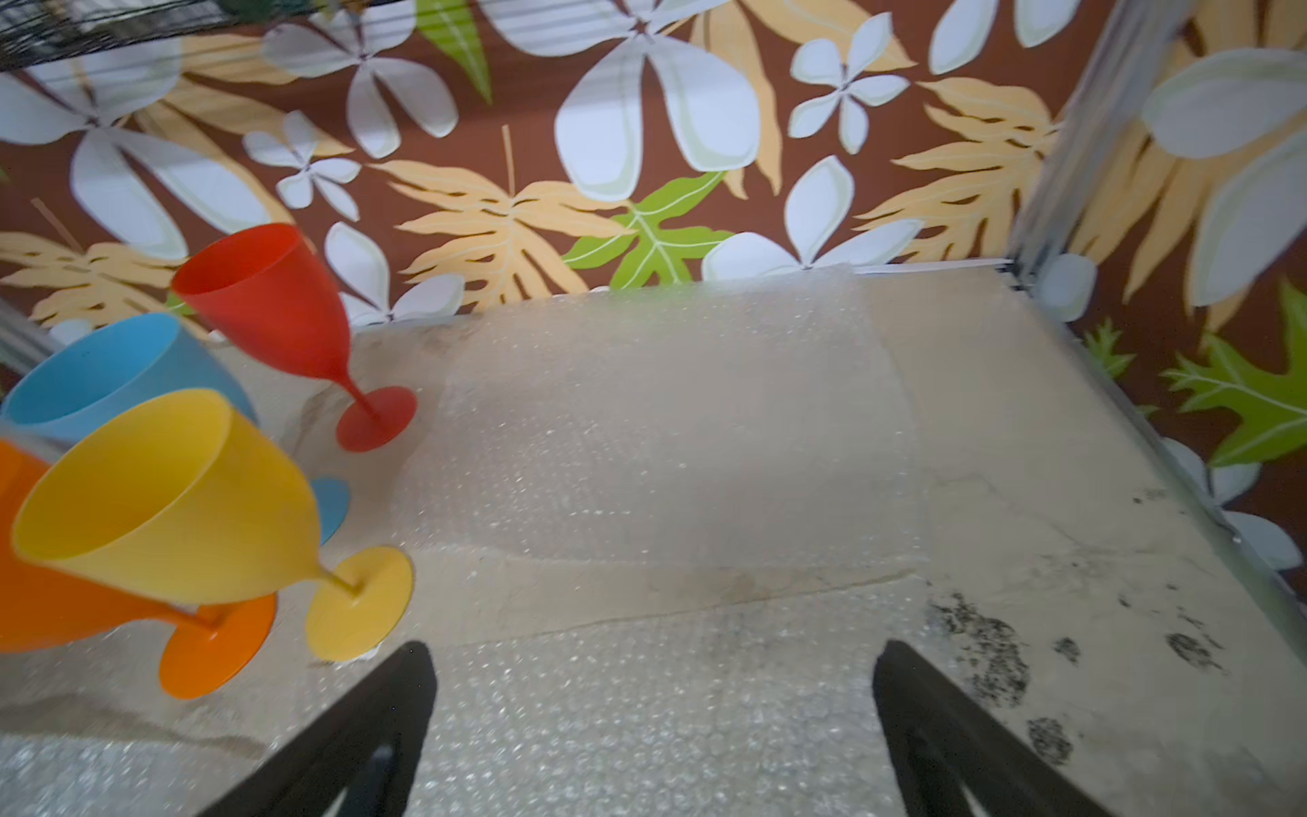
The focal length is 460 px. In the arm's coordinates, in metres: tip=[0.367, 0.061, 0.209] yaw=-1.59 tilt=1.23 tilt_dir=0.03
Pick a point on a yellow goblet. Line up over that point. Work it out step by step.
Yellow goblet: at (174, 508)
Spot straight below the gripper: (704, 794)
Error right in the picture ≈ -0.199 m
Error up in the picture ≈ 0.069 m
Picture right, in the arm's axes = (cos(yaw), sin(yaw)) = (cos(-1.59), sin(-1.59)) = (-0.019, -1.000)
Picture up, in the arm's axes = (-sin(yaw), cos(yaw)) = (1.000, -0.019)
Move = error right · picture right + error up · picture up = -0.199 · (-0.019, -1.000) + 0.069 · (1.000, -0.019) = (0.073, 0.198) m
Goal = tip + move = (0.367, 0.061) + (0.073, 0.198) = (0.440, 0.259) m
Length of the move = √(0.073² + 0.198²) = 0.211 m
Lined up already (within 0.02 m)? 0.211 ≥ 0.02, so no
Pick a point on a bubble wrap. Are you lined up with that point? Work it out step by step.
Bubble wrap: at (674, 427)
Spot straight below the gripper: (704, 794)
Error right in the picture ≈ -0.008 m
Error up in the picture ≈ 0.227 m
Picture right, in the arm's axes = (cos(yaw), sin(yaw)) = (cos(-1.59), sin(-1.59)) = (-0.019, -1.000)
Picture up, in the arm's axes = (-sin(yaw), cos(yaw)) = (1.000, -0.019)
Move = error right · picture right + error up · picture up = -0.008 · (-0.019, -1.000) + 0.227 · (1.000, -0.019) = (0.227, 0.004) m
Goal = tip + move = (0.367, 0.061) + (0.227, 0.004) = (0.594, 0.065) m
Length of the move = √(0.227² + 0.004²) = 0.227 m
Lined up (within 0.02 m)? 0.227 ≥ 0.02, so no
